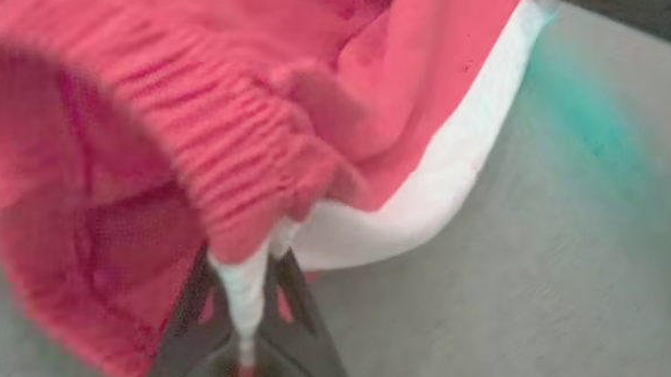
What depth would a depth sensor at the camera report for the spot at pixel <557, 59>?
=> 349 millimeters.
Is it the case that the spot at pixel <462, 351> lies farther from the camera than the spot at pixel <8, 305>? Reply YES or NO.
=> YES.
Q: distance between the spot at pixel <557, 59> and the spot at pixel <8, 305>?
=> 323 millimeters.
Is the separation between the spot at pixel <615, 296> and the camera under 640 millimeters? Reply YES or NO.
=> YES.
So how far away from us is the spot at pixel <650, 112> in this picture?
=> 384 millimeters.
